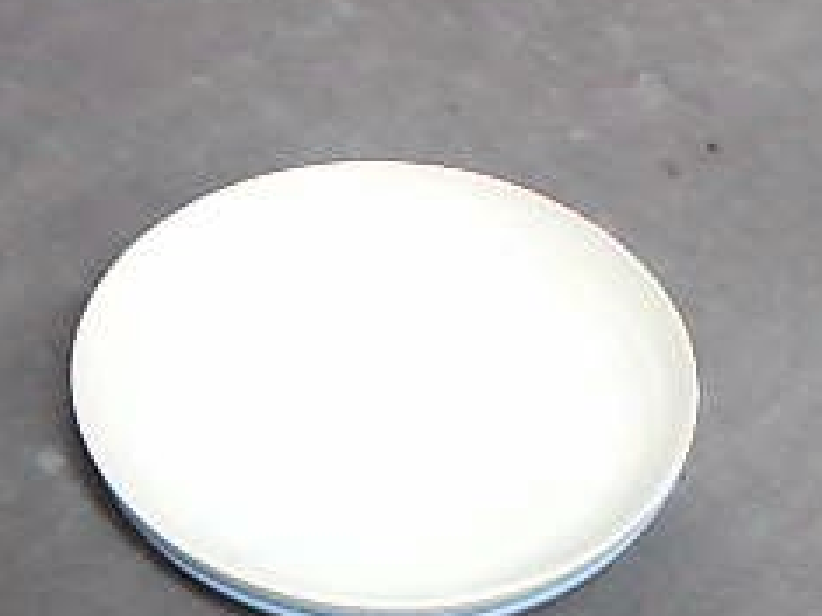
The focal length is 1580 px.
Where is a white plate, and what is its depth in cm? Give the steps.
Pixel: (386, 397)
Endpoints: (75, 397), (694, 397)
Size in the image = 694 − 75 = 619 px
Actual size ≈ 20.5 cm
Distance from the camera = focal length × actual size / size in the image = 1580 × 20.5 / 619 = 52.3 cm
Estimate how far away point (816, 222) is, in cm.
63.3
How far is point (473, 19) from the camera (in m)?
0.685
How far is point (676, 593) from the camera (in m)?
0.522
